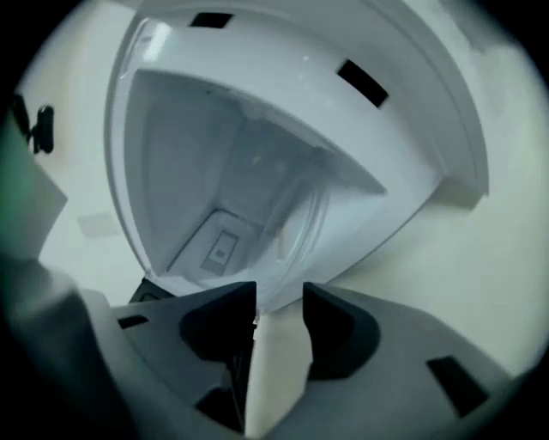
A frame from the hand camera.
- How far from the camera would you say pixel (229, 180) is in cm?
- Approximately 34.2cm
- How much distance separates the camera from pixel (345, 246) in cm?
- Approximately 8.7cm
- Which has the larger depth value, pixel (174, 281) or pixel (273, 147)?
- Pixel (273, 147)
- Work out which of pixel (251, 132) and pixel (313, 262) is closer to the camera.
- Pixel (313, 262)
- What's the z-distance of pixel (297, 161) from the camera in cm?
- Approximately 29.6cm
